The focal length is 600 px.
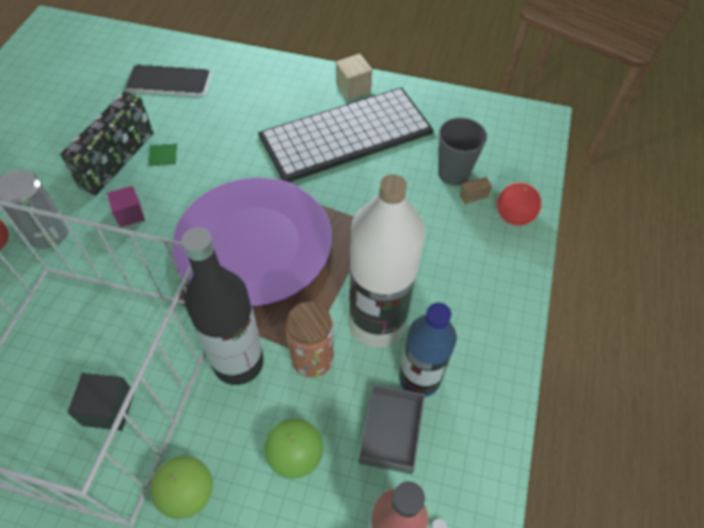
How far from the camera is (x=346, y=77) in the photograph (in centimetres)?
114.2

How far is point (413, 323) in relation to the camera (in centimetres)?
74.7

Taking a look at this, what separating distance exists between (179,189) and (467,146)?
50.9 centimetres

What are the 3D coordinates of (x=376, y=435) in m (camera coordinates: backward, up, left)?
(-0.806, -0.235, -0.033)

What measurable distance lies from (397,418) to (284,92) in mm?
692

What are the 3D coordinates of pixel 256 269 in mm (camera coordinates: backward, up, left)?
(-952, -10, 152)

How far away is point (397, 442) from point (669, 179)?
6.126 ft

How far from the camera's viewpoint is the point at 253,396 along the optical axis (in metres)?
0.837

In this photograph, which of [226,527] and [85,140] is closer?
[226,527]

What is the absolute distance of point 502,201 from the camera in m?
0.983

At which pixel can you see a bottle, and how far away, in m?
[428,351], 0.726 m

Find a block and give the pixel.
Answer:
(99, 400)

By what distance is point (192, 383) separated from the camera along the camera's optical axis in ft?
2.760

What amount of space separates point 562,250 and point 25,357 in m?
1.665

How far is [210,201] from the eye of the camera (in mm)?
1015

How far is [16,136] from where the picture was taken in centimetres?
111.2

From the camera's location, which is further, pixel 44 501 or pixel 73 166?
pixel 73 166

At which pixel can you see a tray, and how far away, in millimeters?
(392, 429), 811 millimeters

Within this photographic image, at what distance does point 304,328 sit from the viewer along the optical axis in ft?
2.514

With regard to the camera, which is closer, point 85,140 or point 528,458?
point 528,458
